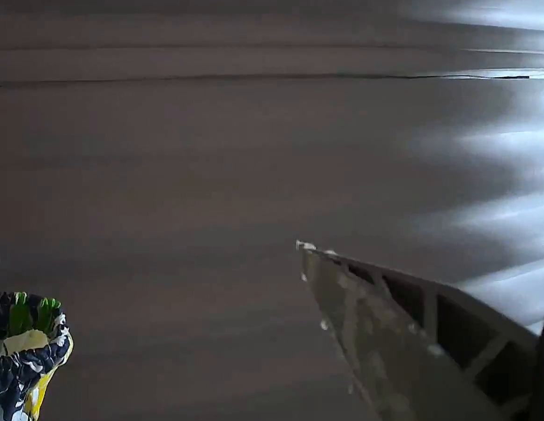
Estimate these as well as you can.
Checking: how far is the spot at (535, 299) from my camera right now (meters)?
Estimated at 1.680 m.
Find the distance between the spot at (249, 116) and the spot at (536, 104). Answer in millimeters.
approx 992 mm
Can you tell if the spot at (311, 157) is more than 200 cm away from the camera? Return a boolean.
False
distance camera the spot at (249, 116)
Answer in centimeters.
It's 112.3 cm away.
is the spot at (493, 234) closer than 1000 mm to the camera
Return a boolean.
False
